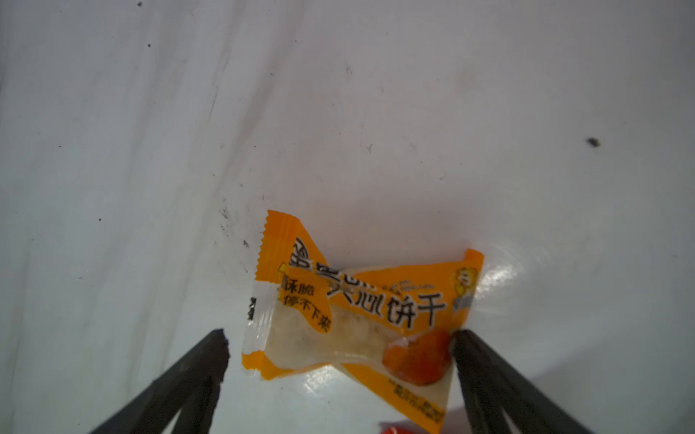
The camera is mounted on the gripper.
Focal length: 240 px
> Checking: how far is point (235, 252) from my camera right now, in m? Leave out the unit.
0.134
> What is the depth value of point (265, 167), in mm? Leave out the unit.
123
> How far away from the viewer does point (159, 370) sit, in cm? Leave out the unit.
15.6
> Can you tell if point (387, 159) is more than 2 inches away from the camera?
Yep.
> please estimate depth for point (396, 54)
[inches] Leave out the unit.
4.1
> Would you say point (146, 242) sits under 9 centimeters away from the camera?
Nope.
